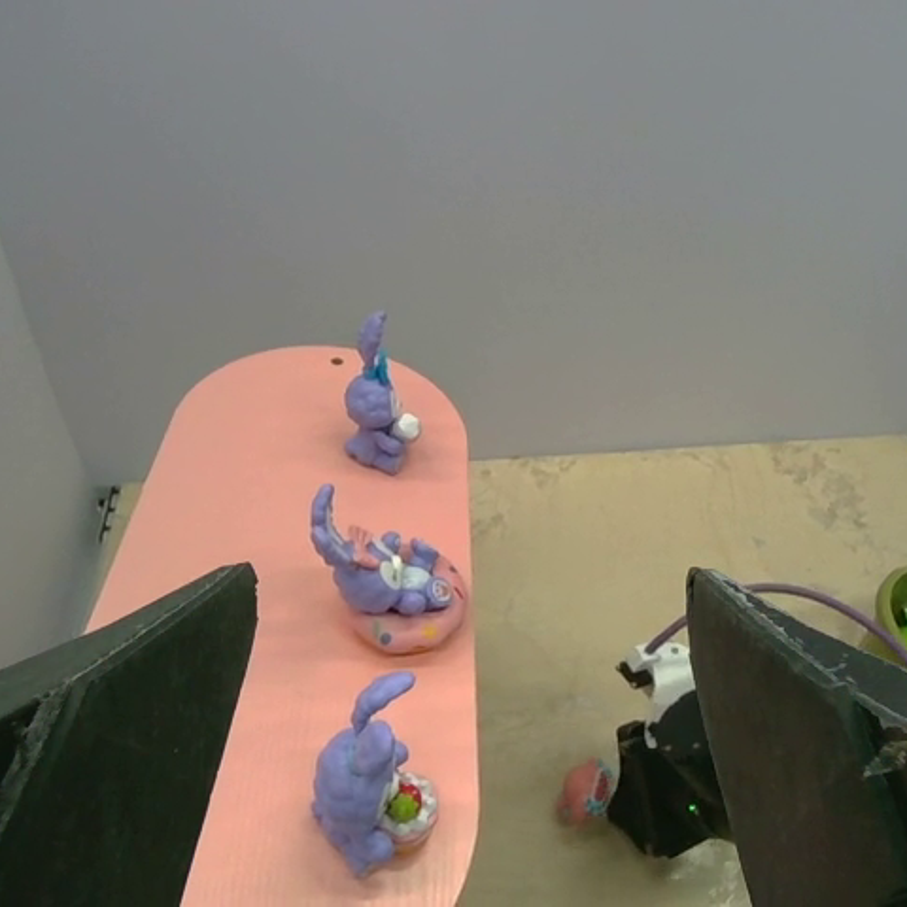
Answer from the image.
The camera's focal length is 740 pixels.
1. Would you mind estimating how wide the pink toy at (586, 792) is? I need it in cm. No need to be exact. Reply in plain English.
Somewhere near 4 cm.
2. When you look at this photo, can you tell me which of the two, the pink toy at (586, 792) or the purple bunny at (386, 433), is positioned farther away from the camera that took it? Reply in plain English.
The pink toy is the farther one.
